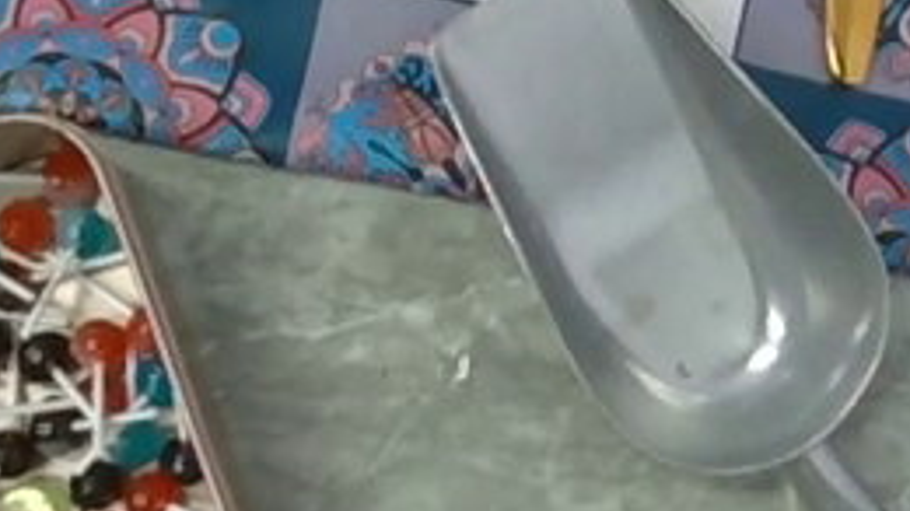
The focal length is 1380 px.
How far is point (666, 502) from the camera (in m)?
0.388
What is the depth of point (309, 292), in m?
0.380
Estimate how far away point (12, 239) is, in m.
0.367
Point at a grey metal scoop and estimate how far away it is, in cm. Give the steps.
Position in the image: (701, 260)
Endpoints: (619, 426), (876, 250)
Size in the image = sqrt((876 - 619)^2 + (426 - 250)^2) = 311 px
Physical size ≈ 8.5 cm
Distance from the camera = focal length * physical size / size in the image = 1380 * 8.5 / 311 = 37.7 cm
